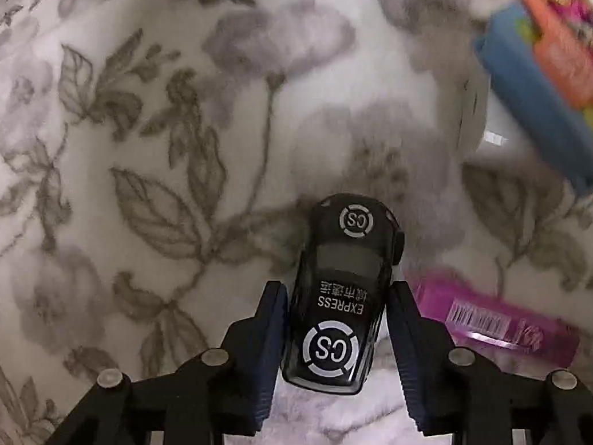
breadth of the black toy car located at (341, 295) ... 3.0 centimetres
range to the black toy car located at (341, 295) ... 10.4 centimetres
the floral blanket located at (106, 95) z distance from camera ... 14.1 centimetres
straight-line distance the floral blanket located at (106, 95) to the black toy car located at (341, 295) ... 14.4 centimetres
